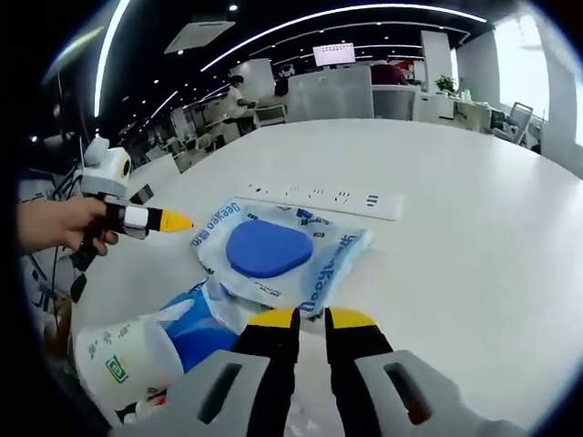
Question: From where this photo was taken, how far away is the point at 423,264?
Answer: approx. 16.9 cm

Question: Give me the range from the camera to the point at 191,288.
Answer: approx. 20.0 cm

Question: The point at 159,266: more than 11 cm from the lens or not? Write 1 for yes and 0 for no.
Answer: 1

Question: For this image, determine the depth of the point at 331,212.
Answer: approx. 26.1 cm

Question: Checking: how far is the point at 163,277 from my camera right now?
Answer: approx. 22.1 cm

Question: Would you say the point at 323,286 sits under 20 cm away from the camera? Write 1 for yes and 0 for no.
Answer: 1

